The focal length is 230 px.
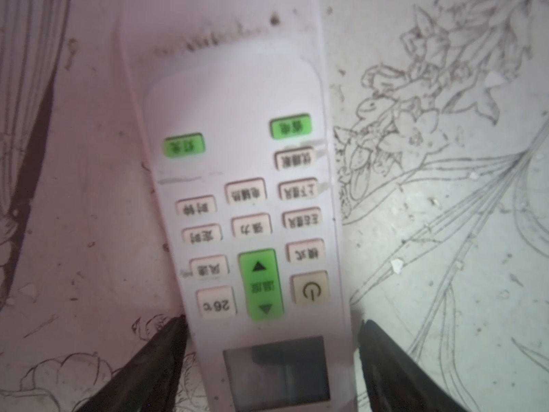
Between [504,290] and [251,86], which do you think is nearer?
[251,86]

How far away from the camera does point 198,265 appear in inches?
2.94

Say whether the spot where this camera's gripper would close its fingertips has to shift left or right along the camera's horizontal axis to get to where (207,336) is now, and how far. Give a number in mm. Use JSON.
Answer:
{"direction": "left", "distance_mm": 21}

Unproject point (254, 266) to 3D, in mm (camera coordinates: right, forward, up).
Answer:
(-7, 75, -18)

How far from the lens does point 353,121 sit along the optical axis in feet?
0.268

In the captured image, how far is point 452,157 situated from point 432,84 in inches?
0.99

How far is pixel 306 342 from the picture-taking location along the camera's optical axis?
0.082 metres

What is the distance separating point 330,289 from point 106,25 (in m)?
0.110

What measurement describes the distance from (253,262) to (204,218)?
0.020 meters

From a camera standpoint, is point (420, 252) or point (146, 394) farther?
point (420, 252)

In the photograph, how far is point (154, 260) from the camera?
91 millimetres

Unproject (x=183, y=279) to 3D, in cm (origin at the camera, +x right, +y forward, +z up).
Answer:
(-3.0, 7.6, -2.3)

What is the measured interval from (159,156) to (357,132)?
0.218 feet

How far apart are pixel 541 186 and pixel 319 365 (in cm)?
10.3

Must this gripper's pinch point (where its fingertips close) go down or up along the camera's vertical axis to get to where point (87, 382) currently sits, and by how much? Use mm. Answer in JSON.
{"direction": "down", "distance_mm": 24}

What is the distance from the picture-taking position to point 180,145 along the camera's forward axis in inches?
2.66

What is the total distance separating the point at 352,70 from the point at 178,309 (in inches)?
4.24

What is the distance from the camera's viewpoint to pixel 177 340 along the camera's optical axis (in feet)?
0.289

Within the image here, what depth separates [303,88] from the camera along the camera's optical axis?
64mm

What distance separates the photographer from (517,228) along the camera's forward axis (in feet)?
0.298

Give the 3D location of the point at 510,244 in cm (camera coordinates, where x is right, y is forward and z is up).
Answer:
(9.3, 9.2, -1.4)

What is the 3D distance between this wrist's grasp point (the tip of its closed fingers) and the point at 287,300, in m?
0.026

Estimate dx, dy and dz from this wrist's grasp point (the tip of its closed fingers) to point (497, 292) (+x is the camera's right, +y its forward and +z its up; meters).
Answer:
(0.093, 0.001, 0.016)

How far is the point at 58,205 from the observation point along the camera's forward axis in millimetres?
86

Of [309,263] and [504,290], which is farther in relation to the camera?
[504,290]
